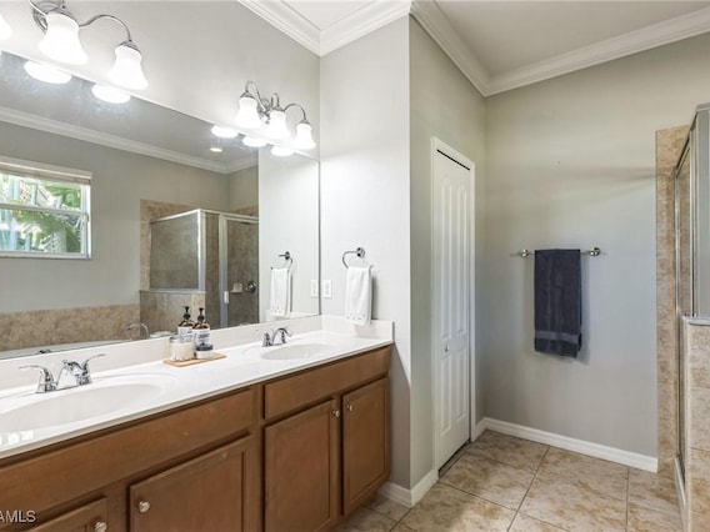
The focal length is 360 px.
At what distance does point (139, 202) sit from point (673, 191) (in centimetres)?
299

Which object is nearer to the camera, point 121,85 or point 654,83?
point 121,85

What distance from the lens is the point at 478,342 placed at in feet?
9.41

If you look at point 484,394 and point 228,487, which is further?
point 484,394

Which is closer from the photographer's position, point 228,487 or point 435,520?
point 228,487

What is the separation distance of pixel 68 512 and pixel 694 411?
2256 mm

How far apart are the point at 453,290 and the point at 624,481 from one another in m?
1.50

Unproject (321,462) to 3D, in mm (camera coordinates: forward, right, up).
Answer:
(1598, -147, -866)

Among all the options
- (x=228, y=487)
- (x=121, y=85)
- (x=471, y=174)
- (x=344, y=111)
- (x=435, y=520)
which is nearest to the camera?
(x=228, y=487)

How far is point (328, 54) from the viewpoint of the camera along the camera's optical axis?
2.35 metres

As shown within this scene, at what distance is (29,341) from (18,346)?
0.11ft

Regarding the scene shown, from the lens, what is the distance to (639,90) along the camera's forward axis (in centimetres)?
238

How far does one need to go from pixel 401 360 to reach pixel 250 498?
3.29 feet

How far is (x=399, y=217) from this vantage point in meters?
2.00

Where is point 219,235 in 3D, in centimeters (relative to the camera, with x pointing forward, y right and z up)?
(193, -72, 16)

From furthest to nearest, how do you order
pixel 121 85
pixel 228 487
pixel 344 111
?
1. pixel 344 111
2. pixel 121 85
3. pixel 228 487

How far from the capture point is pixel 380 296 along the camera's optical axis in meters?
2.07

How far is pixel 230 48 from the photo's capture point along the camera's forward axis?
1.89m

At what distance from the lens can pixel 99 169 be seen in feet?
4.85

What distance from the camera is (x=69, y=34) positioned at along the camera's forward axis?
4.21ft

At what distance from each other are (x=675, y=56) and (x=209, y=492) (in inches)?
133

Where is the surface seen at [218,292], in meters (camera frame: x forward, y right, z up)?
(1.88, -0.71, -0.14)

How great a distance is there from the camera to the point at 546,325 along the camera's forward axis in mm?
2590
